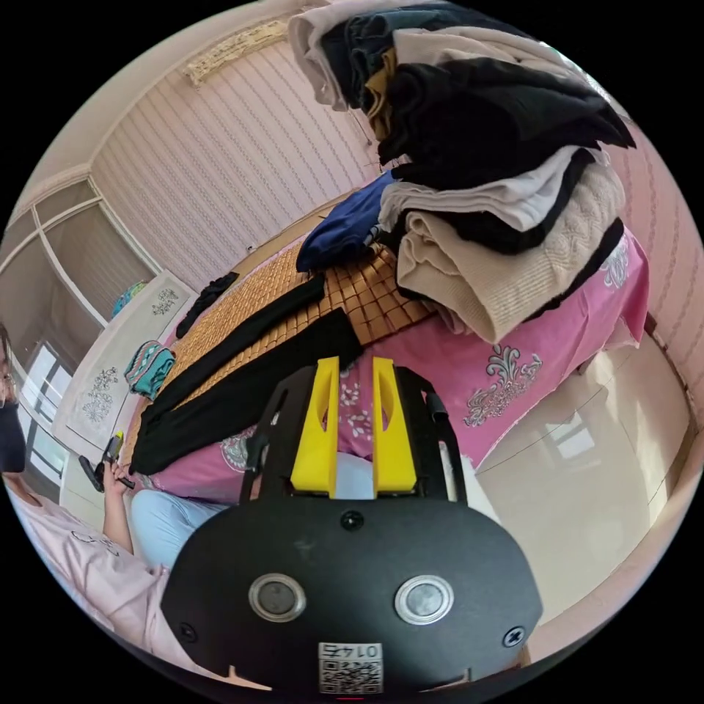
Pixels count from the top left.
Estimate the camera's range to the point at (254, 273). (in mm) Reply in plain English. Estimated at 836 mm.
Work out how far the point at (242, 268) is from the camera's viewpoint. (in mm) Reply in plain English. About 1216 mm.
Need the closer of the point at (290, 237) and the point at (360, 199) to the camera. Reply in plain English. The point at (360, 199) is closer.
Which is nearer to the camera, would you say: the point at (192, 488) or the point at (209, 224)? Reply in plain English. The nearer one is the point at (192, 488).
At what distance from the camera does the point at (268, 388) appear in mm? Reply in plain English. Around 258 mm.
